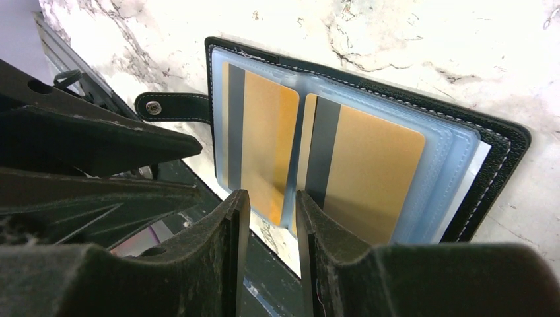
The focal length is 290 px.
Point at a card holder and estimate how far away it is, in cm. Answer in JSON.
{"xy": [475, 145], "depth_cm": 8.9}
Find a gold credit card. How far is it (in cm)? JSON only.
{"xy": [259, 105], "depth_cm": 14.8}
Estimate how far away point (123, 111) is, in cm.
33.1
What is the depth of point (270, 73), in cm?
13.8
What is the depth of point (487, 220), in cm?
10.2
